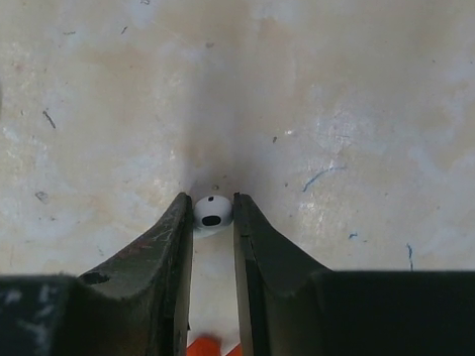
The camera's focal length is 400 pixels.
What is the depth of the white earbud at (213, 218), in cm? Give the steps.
Actual size ≈ 1.5 cm
Edges: (213, 195), (213, 233)
Apparent size = 233 - 195 = 38 px
Distance = focal length × actual size / apparent size = 400 × 1.5 / 38 = 15.8 cm
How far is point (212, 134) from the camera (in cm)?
14.6
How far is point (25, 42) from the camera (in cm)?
14.0
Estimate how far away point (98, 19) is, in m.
0.137
